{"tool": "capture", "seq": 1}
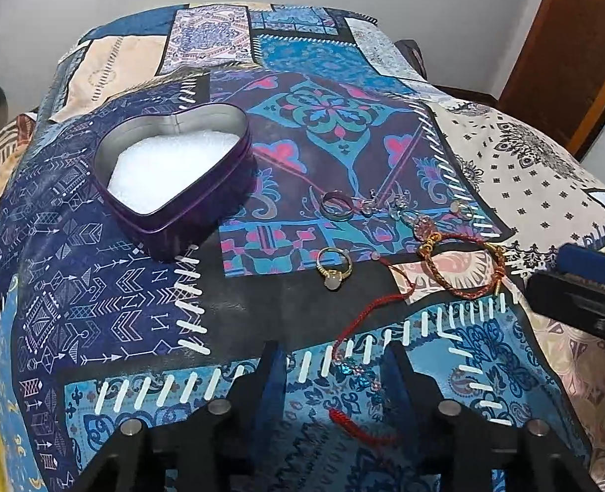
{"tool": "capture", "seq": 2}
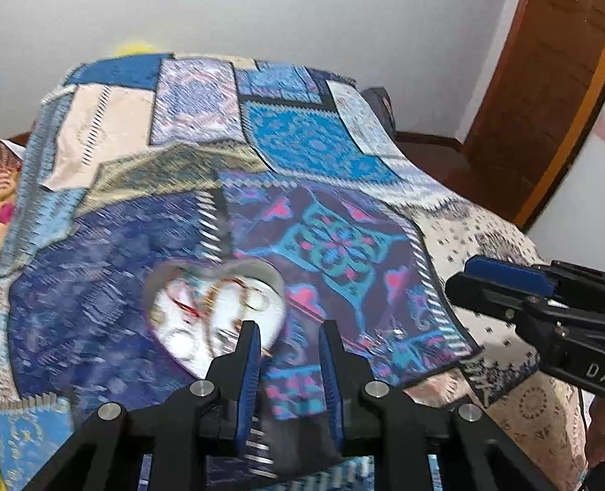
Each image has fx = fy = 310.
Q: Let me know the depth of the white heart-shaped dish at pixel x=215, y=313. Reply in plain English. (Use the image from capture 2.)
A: From the lens, the white heart-shaped dish at pixel x=215, y=313 is about 19.2 cm away.
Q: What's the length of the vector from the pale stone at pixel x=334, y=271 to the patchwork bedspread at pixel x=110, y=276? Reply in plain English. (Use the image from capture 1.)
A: From the pale stone at pixel x=334, y=271 to the patchwork bedspread at pixel x=110, y=276 it is 11.9 cm.
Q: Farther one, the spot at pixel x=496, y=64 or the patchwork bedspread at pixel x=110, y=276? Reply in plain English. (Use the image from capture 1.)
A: Between the spot at pixel x=496, y=64 and the patchwork bedspread at pixel x=110, y=276, the one lying at greater depth is the spot at pixel x=496, y=64.
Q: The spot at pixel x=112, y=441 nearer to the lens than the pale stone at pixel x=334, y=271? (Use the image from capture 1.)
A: yes
